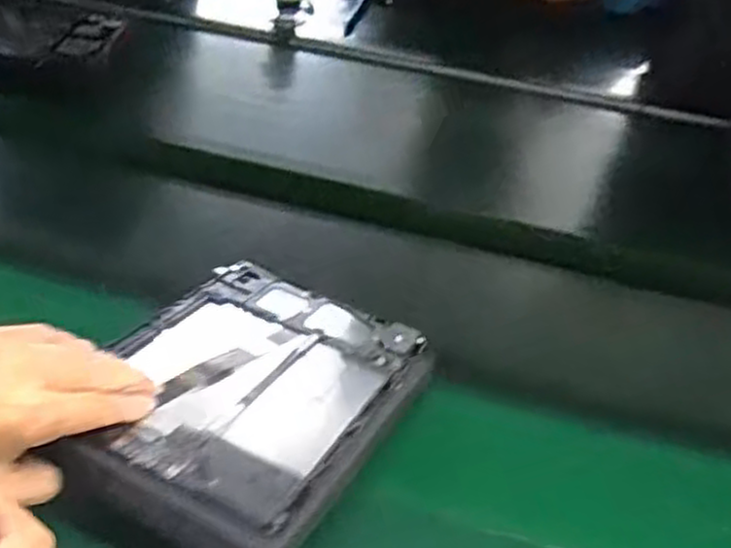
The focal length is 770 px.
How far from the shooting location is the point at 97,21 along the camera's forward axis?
2.913 ft

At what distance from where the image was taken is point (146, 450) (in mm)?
357

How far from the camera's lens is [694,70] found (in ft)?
3.335

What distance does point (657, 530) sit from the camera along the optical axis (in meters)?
0.471

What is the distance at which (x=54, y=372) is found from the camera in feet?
1.124

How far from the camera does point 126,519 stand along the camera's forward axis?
13.80 inches

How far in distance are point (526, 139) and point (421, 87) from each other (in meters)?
0.134

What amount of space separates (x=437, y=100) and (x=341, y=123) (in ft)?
0.390

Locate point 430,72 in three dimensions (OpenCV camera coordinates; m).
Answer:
(0.063, -0.222, 0.970)

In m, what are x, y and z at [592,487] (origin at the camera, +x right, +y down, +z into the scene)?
(0.138, 0.136, 0.493)

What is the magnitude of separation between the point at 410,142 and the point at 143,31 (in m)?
0.353

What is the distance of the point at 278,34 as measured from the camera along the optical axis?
1.007 metres

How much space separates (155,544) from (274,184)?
16.24 inches

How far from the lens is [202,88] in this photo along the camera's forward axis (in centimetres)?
87.1

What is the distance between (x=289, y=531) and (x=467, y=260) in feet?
1.303

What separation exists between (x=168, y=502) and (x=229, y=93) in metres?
0.627

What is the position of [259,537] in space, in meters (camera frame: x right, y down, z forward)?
(-0.049, 0.121, 0.334)

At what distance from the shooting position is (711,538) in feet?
1.540
